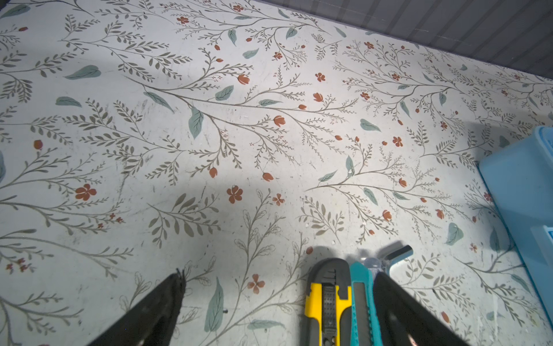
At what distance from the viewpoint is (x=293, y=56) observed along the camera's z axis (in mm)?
300

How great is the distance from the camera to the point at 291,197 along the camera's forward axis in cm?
21.0

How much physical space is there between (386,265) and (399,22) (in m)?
0.459

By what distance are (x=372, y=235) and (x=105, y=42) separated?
0.378 metres

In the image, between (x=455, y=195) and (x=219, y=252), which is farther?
(x=455, y=195)

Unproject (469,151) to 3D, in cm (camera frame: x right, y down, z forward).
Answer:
(29.9, -3.1, 30.1)

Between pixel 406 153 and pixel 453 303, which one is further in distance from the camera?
pixel 406 153

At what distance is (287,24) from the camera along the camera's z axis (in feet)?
1.077

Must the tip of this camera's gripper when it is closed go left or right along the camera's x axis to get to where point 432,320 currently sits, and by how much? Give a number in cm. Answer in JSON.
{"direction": "right", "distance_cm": 5.3}

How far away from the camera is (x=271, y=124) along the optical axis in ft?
0.792

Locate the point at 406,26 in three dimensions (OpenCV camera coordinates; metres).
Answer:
(0.275, -0.290, 0.412)

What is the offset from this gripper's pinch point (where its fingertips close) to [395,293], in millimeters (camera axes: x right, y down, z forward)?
(48, -6, -16)

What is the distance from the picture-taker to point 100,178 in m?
0.178

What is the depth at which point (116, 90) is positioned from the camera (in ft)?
0.706

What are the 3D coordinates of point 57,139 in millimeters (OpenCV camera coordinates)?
(-207, -29, 183)

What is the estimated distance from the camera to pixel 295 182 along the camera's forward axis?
21.7 centimetres

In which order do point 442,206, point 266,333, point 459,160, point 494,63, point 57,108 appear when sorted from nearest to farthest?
1. point 266,333
2. point 57,108
3. point 442,206
4. point 459,160
5. point 494,63

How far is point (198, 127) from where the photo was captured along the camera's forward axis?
0.717 feet

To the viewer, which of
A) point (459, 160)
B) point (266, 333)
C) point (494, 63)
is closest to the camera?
point (266, 333)

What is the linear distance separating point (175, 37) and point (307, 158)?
23.6cm

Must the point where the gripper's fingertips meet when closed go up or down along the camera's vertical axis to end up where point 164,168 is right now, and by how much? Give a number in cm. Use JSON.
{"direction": "up", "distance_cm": 5.5}

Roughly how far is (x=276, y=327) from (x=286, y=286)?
0.098 feet

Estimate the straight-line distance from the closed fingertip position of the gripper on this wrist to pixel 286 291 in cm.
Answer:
9.5

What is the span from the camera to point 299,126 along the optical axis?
0.820 feet

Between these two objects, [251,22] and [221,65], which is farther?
[251,22]

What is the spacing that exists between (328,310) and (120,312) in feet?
0.528
